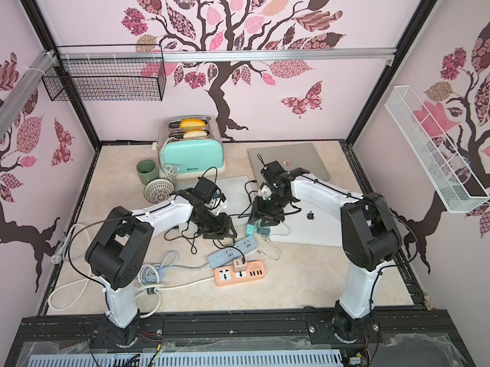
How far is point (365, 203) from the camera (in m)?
0.55
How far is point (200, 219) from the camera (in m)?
0.78
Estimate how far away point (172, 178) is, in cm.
103.2
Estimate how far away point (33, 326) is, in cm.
77.9
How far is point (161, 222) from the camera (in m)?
0.57
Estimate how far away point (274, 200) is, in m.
0.82
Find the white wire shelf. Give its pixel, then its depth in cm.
(418, 132), 87.3 cm
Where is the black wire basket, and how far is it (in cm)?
(135, 70), 95.2 cm
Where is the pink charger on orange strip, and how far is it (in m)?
(238, 266), 0.806 m
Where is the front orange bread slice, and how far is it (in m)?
(190, 134), 0.998 m
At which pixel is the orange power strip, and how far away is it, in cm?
(255, 270), 83.7 cm
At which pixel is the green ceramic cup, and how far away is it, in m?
(147, 171), 1.074 m
